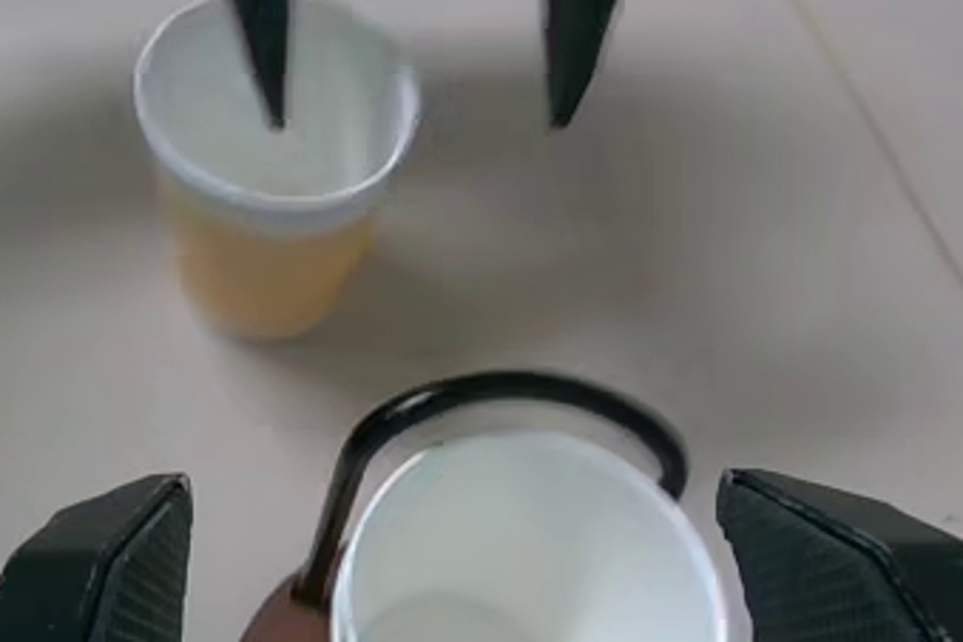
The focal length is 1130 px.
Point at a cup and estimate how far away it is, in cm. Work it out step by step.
Pixel: (274, 208)
Opposite edges: (137, 107), (376, 205)
Size in pixels = √((376 - 137)² + (205 - 107)²) = 258 px
Real size ≈ 6.8 cm
Depth = focal length · real size / size in pixels = 1130 · 6.8 / 258 = 29.8 cm
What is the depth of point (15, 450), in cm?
33.2
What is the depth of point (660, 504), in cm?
22.2
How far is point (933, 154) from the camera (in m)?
0.431
